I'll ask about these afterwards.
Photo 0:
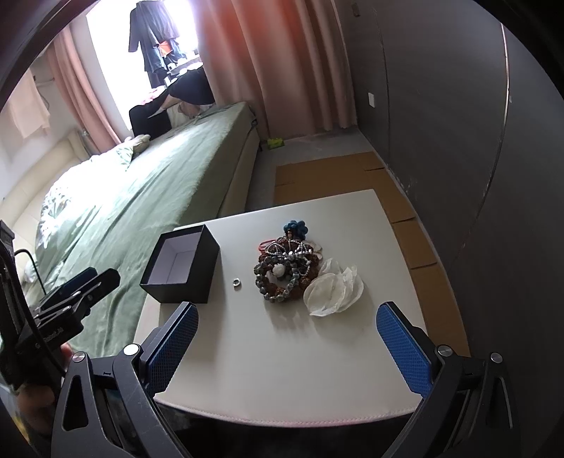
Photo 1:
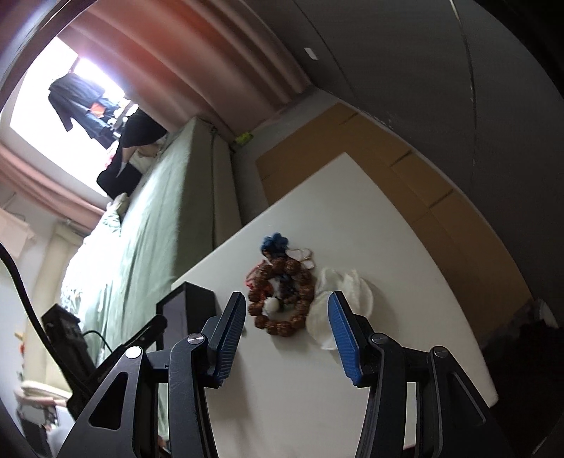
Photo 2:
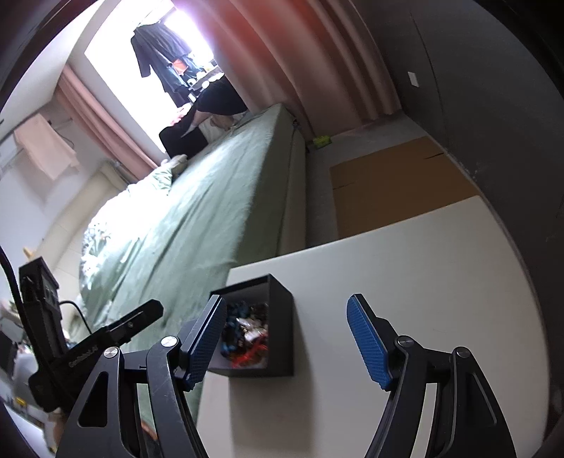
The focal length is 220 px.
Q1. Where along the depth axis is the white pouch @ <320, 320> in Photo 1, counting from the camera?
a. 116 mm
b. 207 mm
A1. b

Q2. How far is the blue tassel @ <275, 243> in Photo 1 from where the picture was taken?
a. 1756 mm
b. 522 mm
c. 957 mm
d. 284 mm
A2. d

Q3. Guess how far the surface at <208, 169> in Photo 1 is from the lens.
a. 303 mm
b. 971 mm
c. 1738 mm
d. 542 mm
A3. b

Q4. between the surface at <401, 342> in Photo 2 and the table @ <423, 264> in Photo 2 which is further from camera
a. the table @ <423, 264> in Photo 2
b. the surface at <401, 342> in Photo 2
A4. a

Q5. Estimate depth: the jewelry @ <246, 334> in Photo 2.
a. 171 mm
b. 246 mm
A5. b

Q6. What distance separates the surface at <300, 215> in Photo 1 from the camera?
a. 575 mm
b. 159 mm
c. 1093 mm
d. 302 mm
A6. d

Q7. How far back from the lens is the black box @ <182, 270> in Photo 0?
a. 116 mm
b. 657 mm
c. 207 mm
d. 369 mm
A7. d

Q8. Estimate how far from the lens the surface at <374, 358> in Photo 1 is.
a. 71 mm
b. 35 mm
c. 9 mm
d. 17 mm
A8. a

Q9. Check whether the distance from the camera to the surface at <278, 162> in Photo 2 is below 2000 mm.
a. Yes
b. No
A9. a

